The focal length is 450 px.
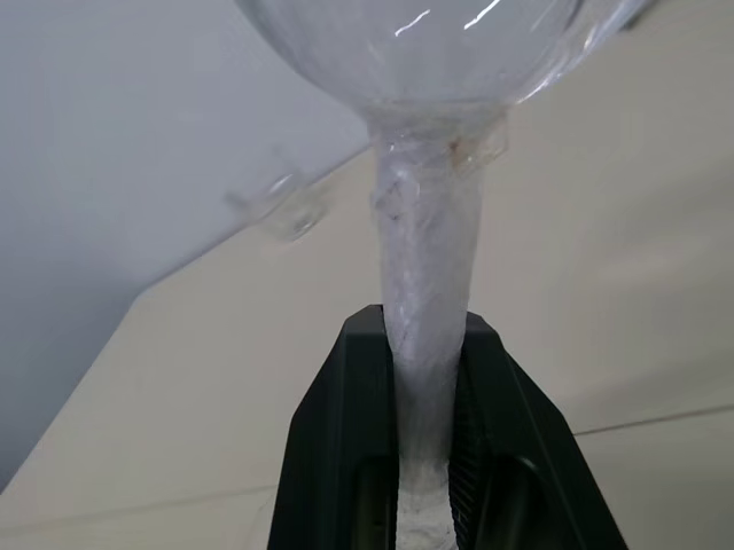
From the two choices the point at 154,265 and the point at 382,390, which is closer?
the point at 382,390

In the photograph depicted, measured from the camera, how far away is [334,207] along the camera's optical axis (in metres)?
0.499

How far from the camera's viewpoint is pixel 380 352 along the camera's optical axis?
0.226ft

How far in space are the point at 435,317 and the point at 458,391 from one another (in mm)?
13

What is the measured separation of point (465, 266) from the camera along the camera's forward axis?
0.066 metres

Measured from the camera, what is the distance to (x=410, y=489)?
7.8 centimetres

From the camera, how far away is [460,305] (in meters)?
0.068

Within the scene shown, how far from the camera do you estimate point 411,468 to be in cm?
7.6

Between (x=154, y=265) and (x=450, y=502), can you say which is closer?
(x=450, y=502)

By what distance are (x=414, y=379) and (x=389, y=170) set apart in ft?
0.102

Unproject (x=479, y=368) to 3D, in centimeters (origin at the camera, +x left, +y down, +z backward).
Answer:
(-1.8, 1.5, -6.8)

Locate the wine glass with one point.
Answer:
(442, 287)

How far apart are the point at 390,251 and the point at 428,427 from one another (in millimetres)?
29

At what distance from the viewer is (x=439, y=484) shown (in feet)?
0.254

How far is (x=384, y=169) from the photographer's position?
0.206 ft

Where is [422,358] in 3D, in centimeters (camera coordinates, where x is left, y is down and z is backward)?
(-0.9, 1.3, -6.8)
